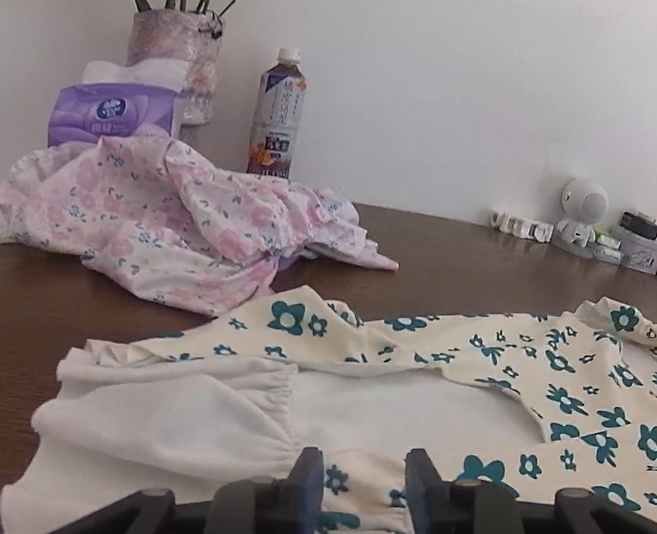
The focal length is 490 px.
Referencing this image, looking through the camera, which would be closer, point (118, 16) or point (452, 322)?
point (452, 322)

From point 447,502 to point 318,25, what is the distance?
0.71 m

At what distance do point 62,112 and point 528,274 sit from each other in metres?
0.58

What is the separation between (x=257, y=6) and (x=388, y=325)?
54.2 cm

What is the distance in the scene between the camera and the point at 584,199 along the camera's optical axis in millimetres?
756

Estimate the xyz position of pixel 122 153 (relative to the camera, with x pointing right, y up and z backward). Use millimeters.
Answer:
(-183, 106, -403)

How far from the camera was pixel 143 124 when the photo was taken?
469 mm

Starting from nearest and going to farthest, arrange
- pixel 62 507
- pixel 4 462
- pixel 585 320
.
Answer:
1. pixel 62 507
2. pixel 4 462
3. pixel 585 320

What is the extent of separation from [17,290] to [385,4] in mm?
627

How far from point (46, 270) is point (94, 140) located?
16.5cm

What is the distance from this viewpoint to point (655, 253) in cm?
80.0

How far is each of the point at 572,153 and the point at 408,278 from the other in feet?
1.73

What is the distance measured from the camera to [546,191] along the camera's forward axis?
81.3cm

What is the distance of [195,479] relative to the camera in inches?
6.96

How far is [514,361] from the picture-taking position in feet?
1.10

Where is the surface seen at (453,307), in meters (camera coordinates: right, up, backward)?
(0.113, -0.035, -0.433)

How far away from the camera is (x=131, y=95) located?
1.526 feet

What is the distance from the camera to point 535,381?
31.7 cm

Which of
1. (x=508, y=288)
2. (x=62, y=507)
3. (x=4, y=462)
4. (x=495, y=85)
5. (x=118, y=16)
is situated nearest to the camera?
(x=62, y=507)

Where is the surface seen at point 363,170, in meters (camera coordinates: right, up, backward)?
(0.052, 0.152, -0.758)

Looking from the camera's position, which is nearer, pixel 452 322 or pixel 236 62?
pixel 452 322

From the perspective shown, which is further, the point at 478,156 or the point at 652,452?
the point at 478,156

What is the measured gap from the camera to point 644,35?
71.8cm
